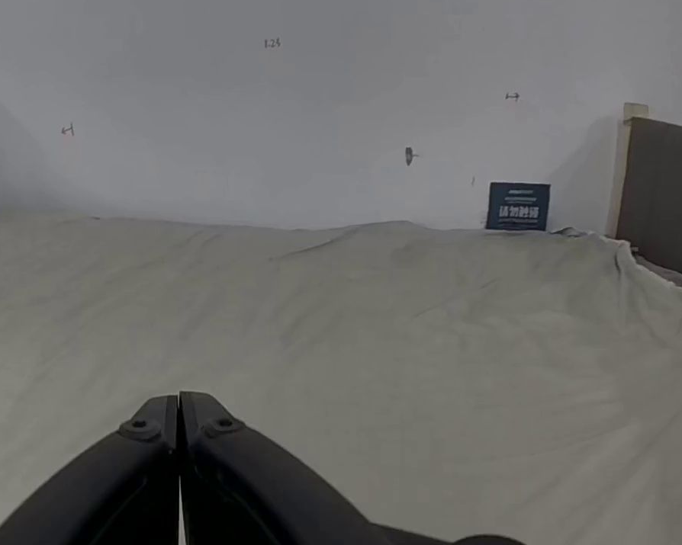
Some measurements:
Operator: Find the difference in distance from the camera, the point at (x=244, y=47) versus the point at (x=47, y=290). I need it in cm. A rough figure will do.
Robot: About 32 cm
Operator: What is the distance between the camera and the point at (x=320, y=6)? I need it in cm. A rough figure will do.
Robot: About 94 cm
Operator: Checking: how far is the point at (x=237, y=163) from my camera right now? I need it in cm. A rough figure will do.
Robot: About 110 cm
Operator: Find the real distance, not the image one, between the point at (x=397, y=235) and the point at (x=47, y=290). I need it in cm. A rough figure will do.
Robot: About 77 cm
Operator: what depth is the point at (x=397, y=235) at
I need it in cm. A rough figure will do.
Robot: About 103 cm
Operator: So how far is the point at (x=237, y=163) from the point at (x=320, y=6)? I need it in cm. A rough figure will do.
Robot: About 46 cm
Operator: Do you think the point at (x=477, y=190) or the point at (x=49, y=297) is closer to the camera?
Robot: The point at (x=49, y=297)
